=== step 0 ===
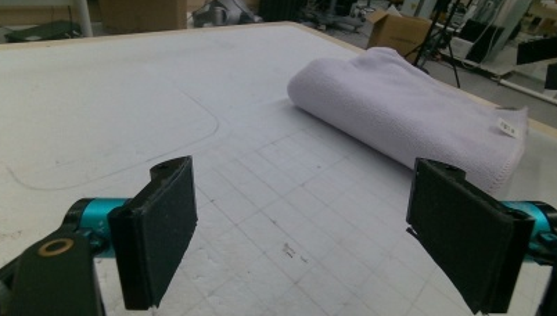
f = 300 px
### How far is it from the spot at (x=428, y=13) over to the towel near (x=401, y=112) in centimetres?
390.9

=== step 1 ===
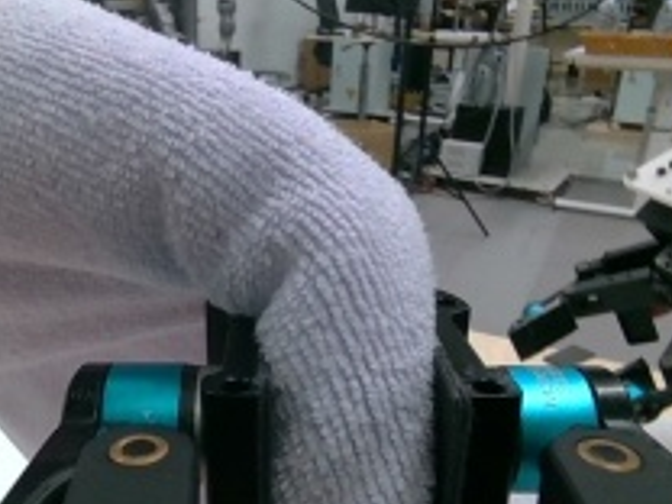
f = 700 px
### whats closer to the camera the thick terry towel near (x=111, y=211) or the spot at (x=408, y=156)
thick terry towel near (x=111, y=211)

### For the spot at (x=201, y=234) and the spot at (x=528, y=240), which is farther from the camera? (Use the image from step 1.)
spot at (x=528, y=240)

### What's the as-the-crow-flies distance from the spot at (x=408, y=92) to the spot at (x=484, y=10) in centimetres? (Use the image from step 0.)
350.4

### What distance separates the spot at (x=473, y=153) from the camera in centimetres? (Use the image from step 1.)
347.6

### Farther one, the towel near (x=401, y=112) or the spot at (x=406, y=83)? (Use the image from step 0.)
spot at (x=406, y=83)

